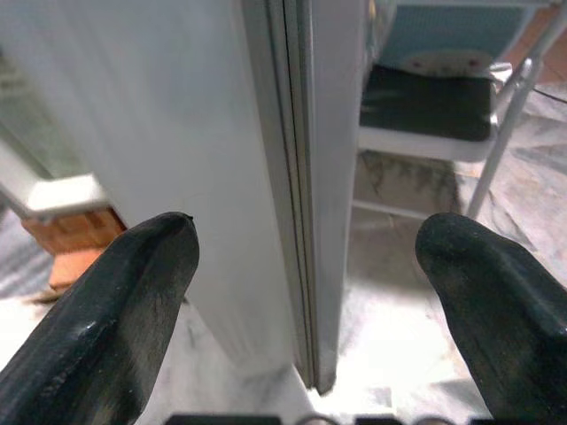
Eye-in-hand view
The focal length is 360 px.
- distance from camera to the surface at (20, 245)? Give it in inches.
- 40.2 inches.
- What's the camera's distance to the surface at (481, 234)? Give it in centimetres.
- 7.9 centimetres.
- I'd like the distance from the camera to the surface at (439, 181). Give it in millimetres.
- 1012 millimetres.
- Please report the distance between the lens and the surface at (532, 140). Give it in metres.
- 1.092 metres.
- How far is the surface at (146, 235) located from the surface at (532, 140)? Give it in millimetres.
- 1305 millimetres.
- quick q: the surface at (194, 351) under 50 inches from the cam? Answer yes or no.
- Yes.
